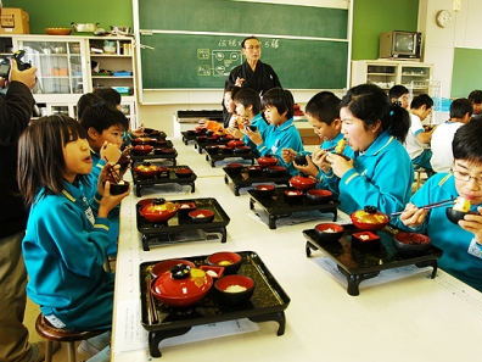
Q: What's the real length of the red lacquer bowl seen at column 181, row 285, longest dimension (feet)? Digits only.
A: 0.4
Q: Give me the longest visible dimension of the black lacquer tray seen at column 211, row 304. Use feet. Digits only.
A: 1.0
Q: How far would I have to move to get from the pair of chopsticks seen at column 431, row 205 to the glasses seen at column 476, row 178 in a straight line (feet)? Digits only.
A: 0.5
